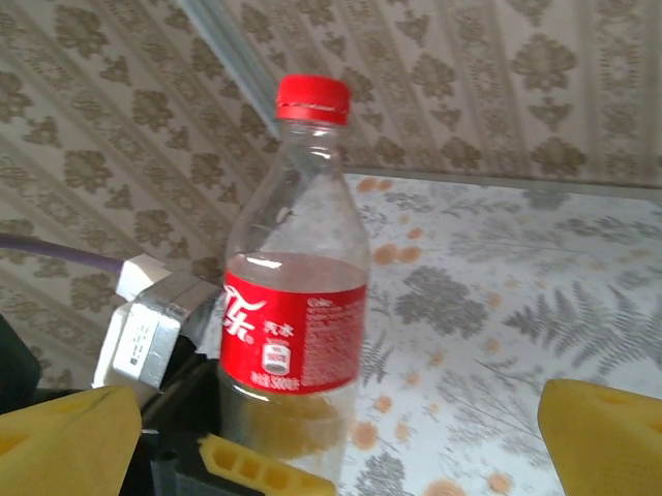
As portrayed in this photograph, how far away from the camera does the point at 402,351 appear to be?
485 millimetres

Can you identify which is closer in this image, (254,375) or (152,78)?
(254,375)

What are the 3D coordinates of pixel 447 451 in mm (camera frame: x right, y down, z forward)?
(111, 199, 393)

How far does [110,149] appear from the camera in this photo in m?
0.62

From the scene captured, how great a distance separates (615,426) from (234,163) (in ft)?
2.54

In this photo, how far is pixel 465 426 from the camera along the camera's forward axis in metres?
0.40

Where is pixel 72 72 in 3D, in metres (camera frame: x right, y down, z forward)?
(-0.375, -0.252, 0.574)

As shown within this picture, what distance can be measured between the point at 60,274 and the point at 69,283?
0.02 m

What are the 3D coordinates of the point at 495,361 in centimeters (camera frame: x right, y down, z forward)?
(17.1, 12.0, 42.5)

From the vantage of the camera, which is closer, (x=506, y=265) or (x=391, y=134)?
(x=506, y=265)

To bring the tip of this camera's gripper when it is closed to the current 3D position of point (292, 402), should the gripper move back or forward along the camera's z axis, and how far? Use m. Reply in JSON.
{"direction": "forward", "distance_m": 0.073}

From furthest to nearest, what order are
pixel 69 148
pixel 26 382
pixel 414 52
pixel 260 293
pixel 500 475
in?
1. pixel 69 148
2. pixel 414 52
3. pixel 500 475
4. pixel 26 382
5. pixel 260 293

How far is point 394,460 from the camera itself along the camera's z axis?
16.20 inches

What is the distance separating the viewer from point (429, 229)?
58.8 centimetres

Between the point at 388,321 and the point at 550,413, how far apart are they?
1.436 feet

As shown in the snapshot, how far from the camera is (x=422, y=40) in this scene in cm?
50.6

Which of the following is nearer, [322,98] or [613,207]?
[322,98]

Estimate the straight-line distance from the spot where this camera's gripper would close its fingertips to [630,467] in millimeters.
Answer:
55

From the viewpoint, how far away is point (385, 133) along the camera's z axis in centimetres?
69.2

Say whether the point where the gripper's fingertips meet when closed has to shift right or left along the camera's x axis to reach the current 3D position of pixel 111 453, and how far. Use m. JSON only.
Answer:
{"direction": "left", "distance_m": 0.048}

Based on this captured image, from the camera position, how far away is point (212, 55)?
70.8 centimetres

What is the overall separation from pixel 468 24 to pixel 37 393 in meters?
0.51

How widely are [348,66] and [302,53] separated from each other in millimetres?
88

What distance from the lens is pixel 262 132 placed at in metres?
0.81

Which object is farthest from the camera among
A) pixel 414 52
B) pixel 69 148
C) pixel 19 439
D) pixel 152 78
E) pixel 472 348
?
pixel 152 78

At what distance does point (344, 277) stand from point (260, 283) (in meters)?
0.03

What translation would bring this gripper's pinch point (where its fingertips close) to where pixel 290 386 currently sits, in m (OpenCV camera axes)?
(-0.019, 0.020, 0.068)
